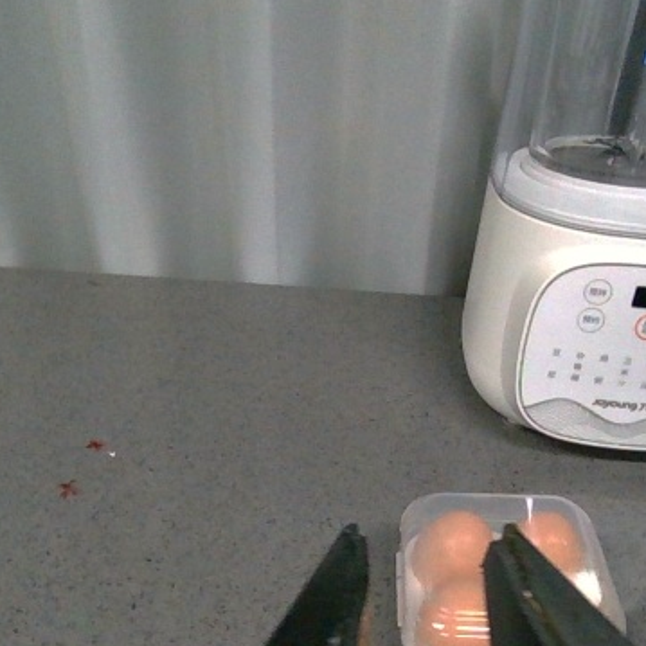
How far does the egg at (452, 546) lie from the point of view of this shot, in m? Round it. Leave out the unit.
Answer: 0.35
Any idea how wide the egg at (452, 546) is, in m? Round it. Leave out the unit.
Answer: 0.03
